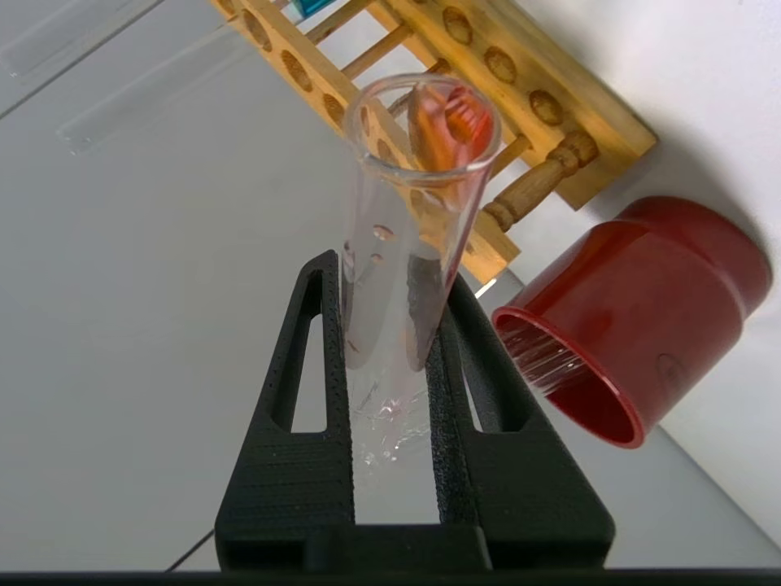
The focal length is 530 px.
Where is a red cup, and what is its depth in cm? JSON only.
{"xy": [621, 324], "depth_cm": 20.3}
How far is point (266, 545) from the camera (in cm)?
6.7
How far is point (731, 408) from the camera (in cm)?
30.9
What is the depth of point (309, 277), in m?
0.121
